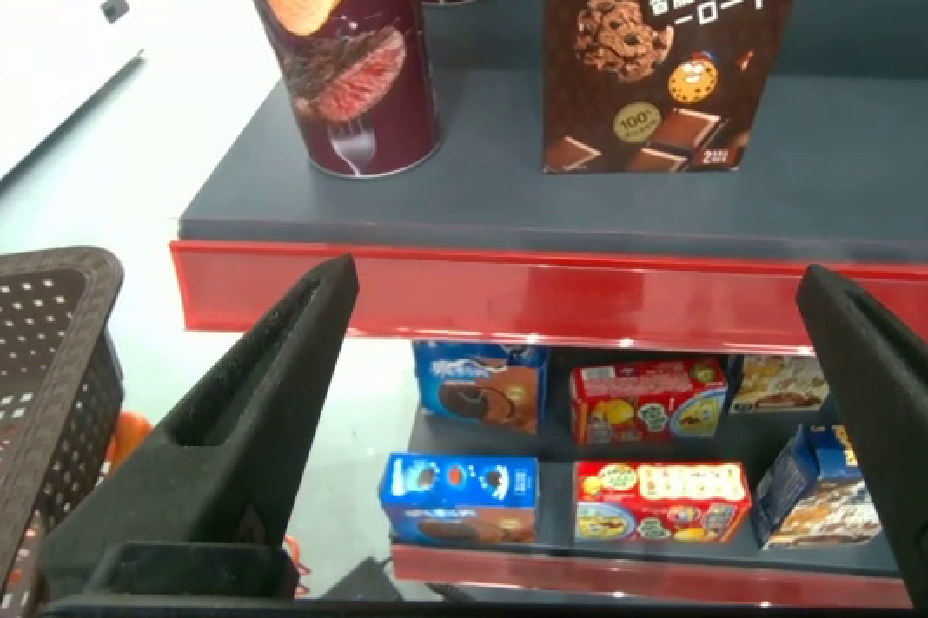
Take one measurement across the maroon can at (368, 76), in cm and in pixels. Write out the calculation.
Physical size ~ 5.6 cm
Opposite edges: (289, 88), (428, 68)
Size in pixels = sqrt((428 - 289)**2 + (88 - 68)**2) = 140 px
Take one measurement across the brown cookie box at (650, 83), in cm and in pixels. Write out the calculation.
Physical size ~ 8.6 cm
Opposite edges: (544, 83), (765, 83)
Size in pixels = 765 - 544 = 221 px
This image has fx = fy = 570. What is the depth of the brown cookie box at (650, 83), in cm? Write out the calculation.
Depth = focal length * physical size / size in pixels = 570 * 8.6 / 221 = 22.2 cm
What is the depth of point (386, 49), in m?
0.213
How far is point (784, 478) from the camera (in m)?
0.486
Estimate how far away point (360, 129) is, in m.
0.234
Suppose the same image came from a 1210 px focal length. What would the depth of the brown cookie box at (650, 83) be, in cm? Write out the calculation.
Depth = focal length * physical size / size in pixels = 1210 * 8.6 / 221 = 47.1 cm
